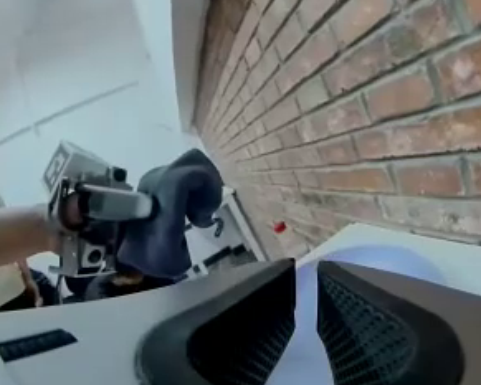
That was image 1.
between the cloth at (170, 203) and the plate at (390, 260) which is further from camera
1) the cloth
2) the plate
2) the plate

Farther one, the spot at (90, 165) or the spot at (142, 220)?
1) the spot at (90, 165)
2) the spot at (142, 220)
1) the spot at (90, 165)

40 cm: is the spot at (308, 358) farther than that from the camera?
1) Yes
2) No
2) No

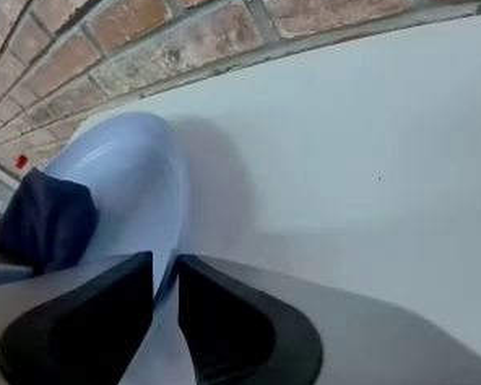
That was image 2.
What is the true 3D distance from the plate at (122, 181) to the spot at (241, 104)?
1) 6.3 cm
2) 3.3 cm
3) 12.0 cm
3) 12.0 cm

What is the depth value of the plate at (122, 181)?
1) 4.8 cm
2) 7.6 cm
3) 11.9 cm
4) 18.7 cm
4) 18.7 cm

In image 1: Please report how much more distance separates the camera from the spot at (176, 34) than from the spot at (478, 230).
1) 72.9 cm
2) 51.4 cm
2) 51.4 cm

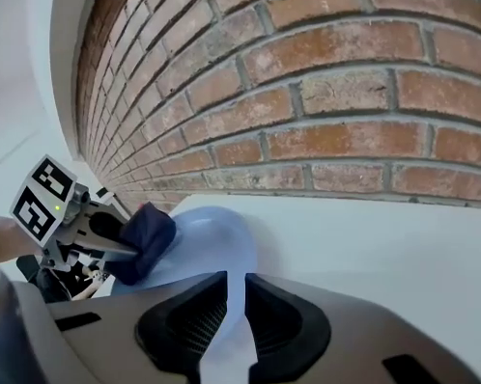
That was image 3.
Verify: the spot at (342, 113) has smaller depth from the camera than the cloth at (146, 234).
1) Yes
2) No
1) Yes

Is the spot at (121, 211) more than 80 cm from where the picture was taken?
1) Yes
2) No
1) Yes

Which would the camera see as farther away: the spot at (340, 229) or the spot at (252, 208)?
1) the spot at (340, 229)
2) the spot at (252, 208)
2) the spot at (252, 208)

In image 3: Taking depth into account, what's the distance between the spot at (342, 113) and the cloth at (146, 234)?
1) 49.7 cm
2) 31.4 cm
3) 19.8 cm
2) 31.4 cm

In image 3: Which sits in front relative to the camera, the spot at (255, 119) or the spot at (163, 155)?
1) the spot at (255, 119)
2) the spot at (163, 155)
1) the spot at (255, 119)

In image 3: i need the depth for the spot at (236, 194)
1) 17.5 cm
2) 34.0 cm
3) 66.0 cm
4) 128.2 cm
2) 34.0 cm

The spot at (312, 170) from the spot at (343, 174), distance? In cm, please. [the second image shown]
1.8 cm

